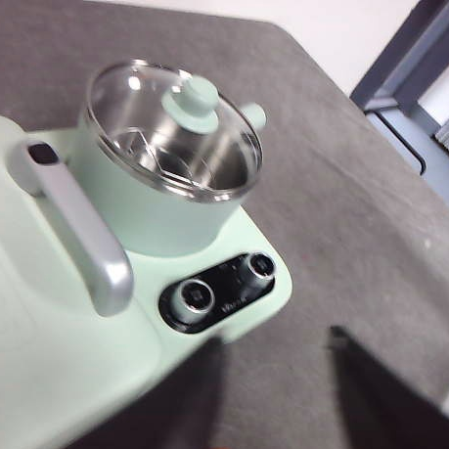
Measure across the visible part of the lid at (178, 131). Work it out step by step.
Physical span ≈ 15.4 cm
Edge pixels: (86, 107), (261, 154)
Span in the image = √((261 - 86)² + (154 - 107)²) = 181 px
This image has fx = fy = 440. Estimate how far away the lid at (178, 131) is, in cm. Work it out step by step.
Distance from the camera = focal length · physical span / span in the image = 440 · 15.4 / 181 = 37.4 cm
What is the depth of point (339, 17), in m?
1.196
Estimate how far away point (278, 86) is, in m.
0.855
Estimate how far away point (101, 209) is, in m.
0.362
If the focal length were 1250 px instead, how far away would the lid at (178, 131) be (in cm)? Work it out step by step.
Distance from the camera = focal length · physical span / span in the image = 1250 · 15.4 / 181 = 106.4 cm
